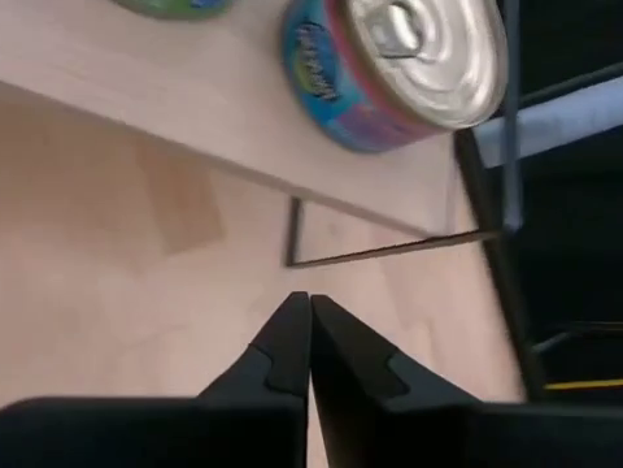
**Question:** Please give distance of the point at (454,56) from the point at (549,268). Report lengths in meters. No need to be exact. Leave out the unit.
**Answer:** 1.52

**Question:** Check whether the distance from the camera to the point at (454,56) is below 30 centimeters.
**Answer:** yep

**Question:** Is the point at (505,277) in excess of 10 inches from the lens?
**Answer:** yep

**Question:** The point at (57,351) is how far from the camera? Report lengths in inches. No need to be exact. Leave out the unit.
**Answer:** 9

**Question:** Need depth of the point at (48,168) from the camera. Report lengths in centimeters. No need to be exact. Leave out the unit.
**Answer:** 24

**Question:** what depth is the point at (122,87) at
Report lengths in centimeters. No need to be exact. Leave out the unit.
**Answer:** 13

